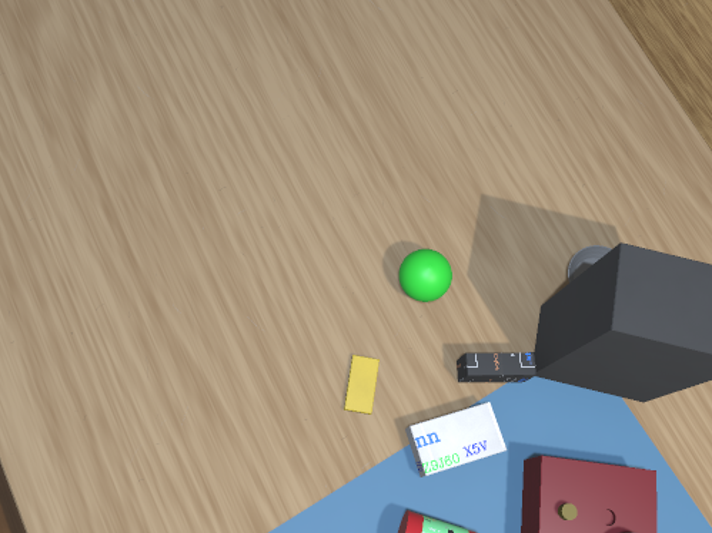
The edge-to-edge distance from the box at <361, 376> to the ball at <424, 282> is 73mm.
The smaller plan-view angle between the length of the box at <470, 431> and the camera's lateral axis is 17 degrees.
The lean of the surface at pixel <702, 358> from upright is 2 degrees.
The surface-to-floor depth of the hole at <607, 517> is 5mm.
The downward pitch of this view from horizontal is 71 degrees.
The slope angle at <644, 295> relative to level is 0 degrees.
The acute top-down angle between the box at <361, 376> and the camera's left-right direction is 81 degrees.
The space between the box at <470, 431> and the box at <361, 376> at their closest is 38mm.
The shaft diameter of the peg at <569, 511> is 15mm.
